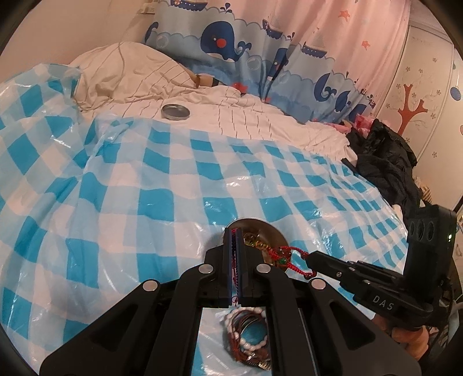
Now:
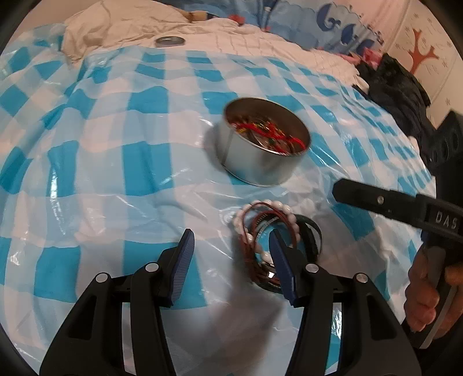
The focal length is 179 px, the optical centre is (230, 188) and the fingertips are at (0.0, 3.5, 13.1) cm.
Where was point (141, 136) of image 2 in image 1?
[152, 246]
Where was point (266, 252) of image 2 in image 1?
[248, 343]
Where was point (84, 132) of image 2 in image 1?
[99, 228]
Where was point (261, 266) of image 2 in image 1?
[244, 353]
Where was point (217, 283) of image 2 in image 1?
[213, 362]
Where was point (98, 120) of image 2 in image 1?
[111, 217]
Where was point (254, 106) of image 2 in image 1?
[247, 224]
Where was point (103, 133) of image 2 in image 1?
[117, 235]
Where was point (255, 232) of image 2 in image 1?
[240, 330]
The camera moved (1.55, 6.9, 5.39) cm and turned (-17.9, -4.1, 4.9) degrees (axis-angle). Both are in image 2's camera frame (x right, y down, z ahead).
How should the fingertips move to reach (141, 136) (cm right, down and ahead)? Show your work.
Same point in image 1: (152, 246)
Lens distortion: too large to triangulate
Depth ≈ 16.7 cm
Right of the camera ≈ -9.4 cm
Down from the camera ≈ -5.6 cm
From the fingertips = (right, down, depth) − fingertips = (-9.4, -5.6, 16.7) − (0.0, 3.5, 13.1) = (-9.4, -9.1, 3.6) cm
Would the fingertips close on that exact spot? no
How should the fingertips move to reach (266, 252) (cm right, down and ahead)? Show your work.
Same point in image 1: (248, 343)
Lens distortion: too large to triangulate
Depth ≈ 13.3 cm
Right of the camera ≈ 2.9 cm
Down from the camera ≈ 5.1 cm
From the fingertips = (right, down, depth) − fingertips = (2.9, 5.1, 13.3) − (0.0, 3.5, 13.1) = (2.9, 1.6, 0.2) cm
Would the fingertips close on that exact spot? maybe
